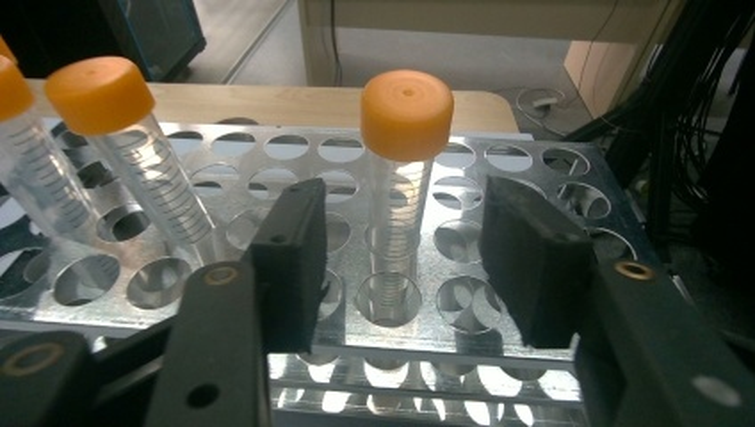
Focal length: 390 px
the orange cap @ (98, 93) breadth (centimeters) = 2.1
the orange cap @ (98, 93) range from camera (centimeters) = 9.0
